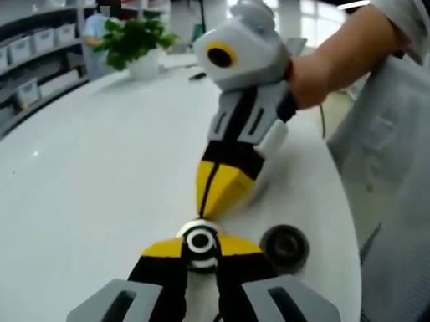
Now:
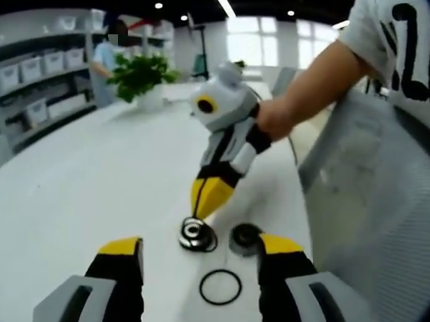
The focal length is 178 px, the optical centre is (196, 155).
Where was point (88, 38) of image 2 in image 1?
[79, 13]
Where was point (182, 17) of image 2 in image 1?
out of view
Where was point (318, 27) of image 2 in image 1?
[322, 6]
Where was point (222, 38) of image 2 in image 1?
[222, 12]
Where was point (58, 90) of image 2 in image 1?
[50, 68]
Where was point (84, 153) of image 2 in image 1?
[67, 128]
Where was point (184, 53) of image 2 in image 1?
[181, 25]
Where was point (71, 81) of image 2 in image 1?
[63, 58]
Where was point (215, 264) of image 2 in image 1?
hidden
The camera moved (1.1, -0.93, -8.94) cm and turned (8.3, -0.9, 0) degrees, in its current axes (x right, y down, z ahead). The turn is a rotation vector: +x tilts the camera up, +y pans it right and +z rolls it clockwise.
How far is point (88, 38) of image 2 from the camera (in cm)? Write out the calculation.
Match in image 1: (79, 13)
Lens distortion: too large to triangulate
Estimated depth ~ 167.4 cm
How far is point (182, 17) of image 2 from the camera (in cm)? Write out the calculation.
Match in image 1: out of view, so can't triangulate
Estimated depth ~ 387.6 cm
